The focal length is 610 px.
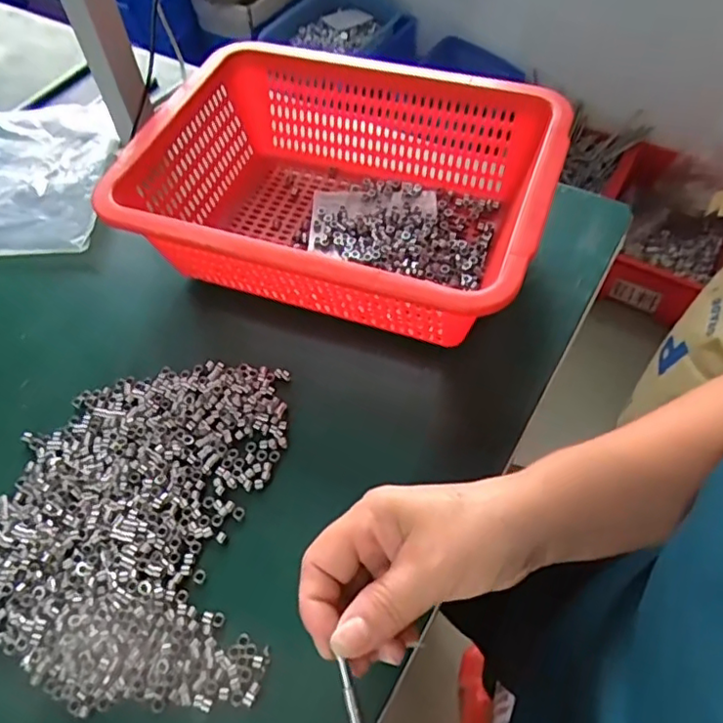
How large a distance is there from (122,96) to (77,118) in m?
0.116

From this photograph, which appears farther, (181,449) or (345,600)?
(181,449)

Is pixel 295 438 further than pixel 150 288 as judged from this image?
No

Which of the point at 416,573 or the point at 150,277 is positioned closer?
the point at 416,573

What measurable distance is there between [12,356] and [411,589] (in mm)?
381

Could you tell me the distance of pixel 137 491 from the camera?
399 millimetres

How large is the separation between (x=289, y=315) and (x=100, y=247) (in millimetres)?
191

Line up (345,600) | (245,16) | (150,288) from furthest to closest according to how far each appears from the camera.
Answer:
(245,16), (150,288), (345,600)

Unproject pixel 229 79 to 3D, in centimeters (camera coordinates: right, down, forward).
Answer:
(-12.1, -25.8, 55.6)

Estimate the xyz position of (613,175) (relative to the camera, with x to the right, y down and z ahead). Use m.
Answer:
(0.694, -0.514, 1.678)

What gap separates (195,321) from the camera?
48.0cm

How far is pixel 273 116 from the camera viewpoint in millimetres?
572

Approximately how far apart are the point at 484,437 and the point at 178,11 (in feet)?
6.121

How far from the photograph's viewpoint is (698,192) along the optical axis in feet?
5.384

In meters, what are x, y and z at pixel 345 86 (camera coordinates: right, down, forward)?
(-0.014, -0.238, 0.527)

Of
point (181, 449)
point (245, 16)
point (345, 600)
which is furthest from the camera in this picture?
point (245, 16)

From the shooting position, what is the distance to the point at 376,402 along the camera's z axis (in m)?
0.437

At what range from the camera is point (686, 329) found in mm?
1106

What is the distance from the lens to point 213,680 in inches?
13.33

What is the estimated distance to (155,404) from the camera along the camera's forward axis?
44.0 centimetres

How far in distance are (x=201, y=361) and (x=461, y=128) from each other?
0.953ft

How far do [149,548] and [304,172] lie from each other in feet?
1.231

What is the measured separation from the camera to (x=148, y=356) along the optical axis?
46.9cm
